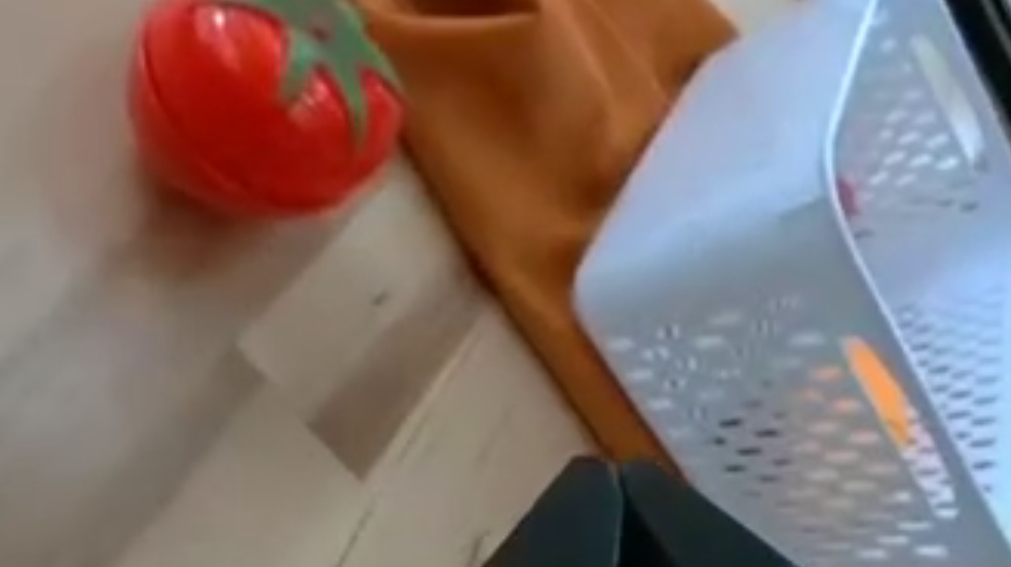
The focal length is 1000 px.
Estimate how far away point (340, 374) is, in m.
0.24
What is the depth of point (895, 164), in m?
0.41
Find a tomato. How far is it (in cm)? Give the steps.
Pixel: (266, 81)
Edge pixels: (141, 165), (365, 28)
Span in the image = sqrt((365 - 141)**2 + (165 - 28)**2) = 263 px
True span ~ 5.3 cm
Distance from the camera = focal length * true span / span in the image = 1000 * 5.3 / 263 = 20.2 cm
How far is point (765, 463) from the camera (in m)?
0.28
